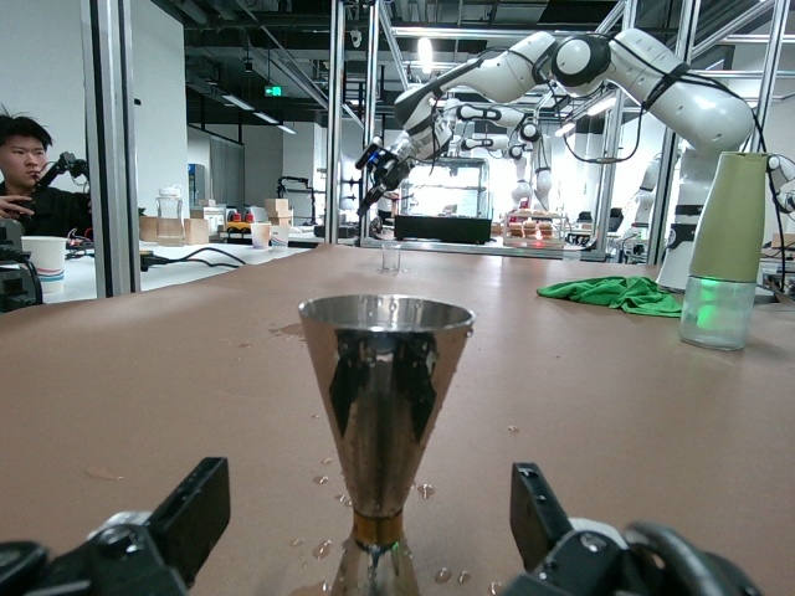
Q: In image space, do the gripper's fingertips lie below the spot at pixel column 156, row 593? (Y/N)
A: N
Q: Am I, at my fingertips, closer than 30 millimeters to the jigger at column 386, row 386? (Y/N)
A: N
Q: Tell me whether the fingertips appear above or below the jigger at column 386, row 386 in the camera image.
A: below
